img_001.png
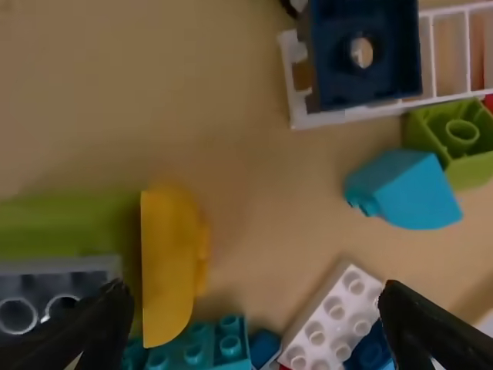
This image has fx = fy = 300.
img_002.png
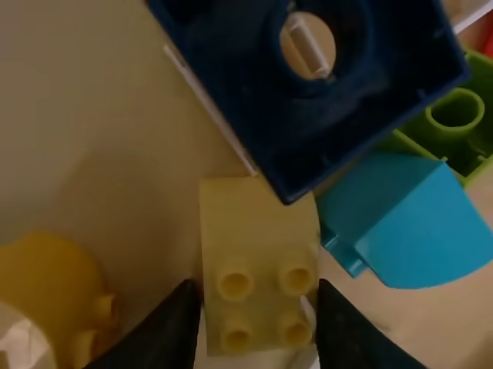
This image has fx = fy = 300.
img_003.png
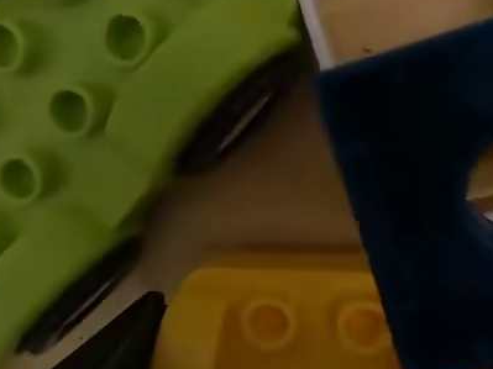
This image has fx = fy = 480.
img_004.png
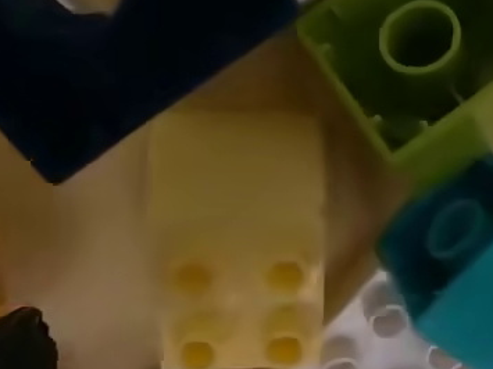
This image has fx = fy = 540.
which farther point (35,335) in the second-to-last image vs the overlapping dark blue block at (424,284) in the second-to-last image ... point (35,335) in the second-to-last image
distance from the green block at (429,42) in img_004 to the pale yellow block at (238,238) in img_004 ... 2 in
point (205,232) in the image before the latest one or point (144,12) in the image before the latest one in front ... point (144,12) in the image before the latest one
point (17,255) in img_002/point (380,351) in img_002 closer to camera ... point (380,351) in img_002
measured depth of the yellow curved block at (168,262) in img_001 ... 5 in
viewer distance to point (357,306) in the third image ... 3 in
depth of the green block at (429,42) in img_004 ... 4 in
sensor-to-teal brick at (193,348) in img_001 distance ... 5 in
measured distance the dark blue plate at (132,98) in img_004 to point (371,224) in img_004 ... 3 in
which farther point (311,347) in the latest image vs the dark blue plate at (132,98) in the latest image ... point (311,347) in the latest image
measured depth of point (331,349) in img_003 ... 3 in
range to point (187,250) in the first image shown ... 5 in
